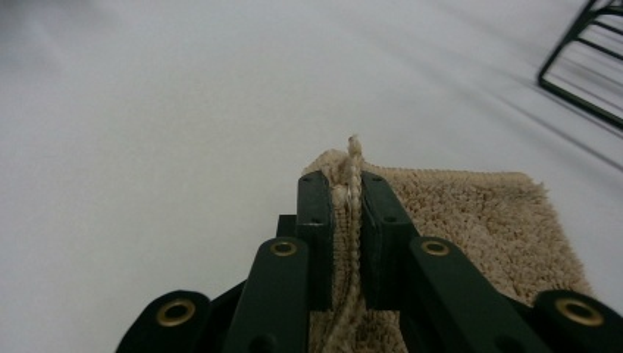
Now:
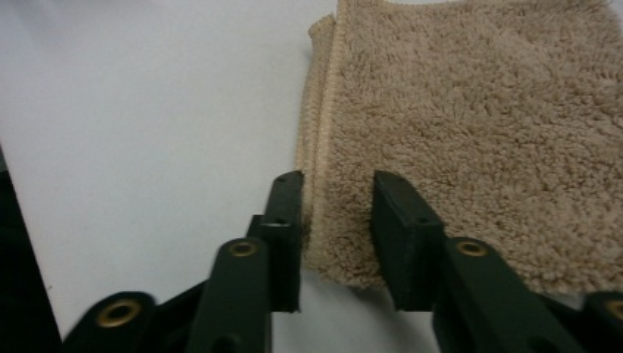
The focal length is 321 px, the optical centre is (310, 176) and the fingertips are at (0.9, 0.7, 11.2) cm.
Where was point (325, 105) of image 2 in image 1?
[155, 175]
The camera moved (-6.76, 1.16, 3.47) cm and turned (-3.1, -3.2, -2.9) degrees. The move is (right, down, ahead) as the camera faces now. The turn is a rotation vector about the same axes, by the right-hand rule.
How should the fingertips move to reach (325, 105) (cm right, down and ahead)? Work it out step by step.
In image 1: (155, 175)
Lens distortion: small
With the camera's turn undone = (155, 175) rotated by (3.1, 3.2, 2.9) degrees = (177, 151)
Shift in x = 177 - 325 = -148 px
Pixels from centre = 177 - 310 = -133 px
Depth = (focal length · move right - pixels from centre · move ahead) / shift = (321 · (-6.76) - (-133) · 3.47) / (-148) = (-2169.96 - (-461.51)) / (-148) = -1708.45 / (-148) = 11.5 cm
Right of the camera = (x - centre x) · depth / focal length = (325 - 310) · 11.5 / 321 = 0.5 cm
Down from the camera = (y - centre y) · depth / focal length = (105 - 176) · 11.5 / 321 = -2.5 cm
Offset = (right, down, depth) - fingertips = (0.5, -2.5, 11.5) - (0.9, 0.7, 11.2) = (-0.4, -3.2, 0.3) cm
Between the fingers? no
